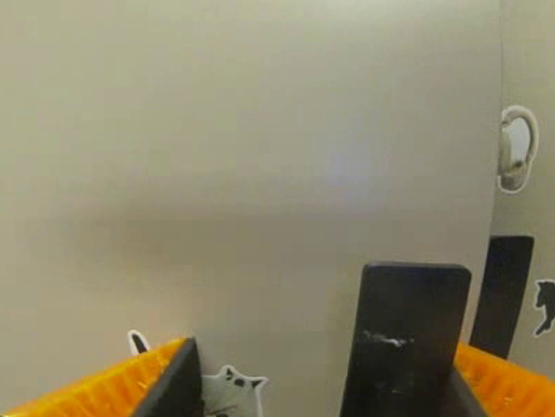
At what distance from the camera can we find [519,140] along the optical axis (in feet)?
0.701

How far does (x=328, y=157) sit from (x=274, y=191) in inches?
0.82

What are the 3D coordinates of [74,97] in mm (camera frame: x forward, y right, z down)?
(135, -70, -40)

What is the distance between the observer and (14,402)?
14.6 cm

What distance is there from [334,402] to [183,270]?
0.074m

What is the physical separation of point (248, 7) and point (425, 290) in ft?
0.378

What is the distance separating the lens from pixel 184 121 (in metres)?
0.136

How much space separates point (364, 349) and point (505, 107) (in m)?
0.169

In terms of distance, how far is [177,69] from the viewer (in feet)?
0.440

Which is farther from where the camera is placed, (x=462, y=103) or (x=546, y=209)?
(x=546, y=209)

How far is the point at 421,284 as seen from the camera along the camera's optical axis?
11.9cm

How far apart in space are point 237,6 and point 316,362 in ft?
0.453

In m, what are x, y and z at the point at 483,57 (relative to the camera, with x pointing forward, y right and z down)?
(0.133, 0.072, -0.058)

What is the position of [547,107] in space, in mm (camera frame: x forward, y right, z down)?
(216, 157, -62)

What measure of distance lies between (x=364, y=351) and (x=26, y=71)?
6.05 inches

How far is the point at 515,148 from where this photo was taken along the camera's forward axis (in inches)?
8.41

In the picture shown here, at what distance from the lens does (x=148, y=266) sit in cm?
14.0

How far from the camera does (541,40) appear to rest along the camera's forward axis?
0.211 metres

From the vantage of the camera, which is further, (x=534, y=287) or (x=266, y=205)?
(x=534, y=287)

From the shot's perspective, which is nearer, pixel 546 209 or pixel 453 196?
pixel 453 196

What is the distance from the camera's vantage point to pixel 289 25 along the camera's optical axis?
13.3 centimetres
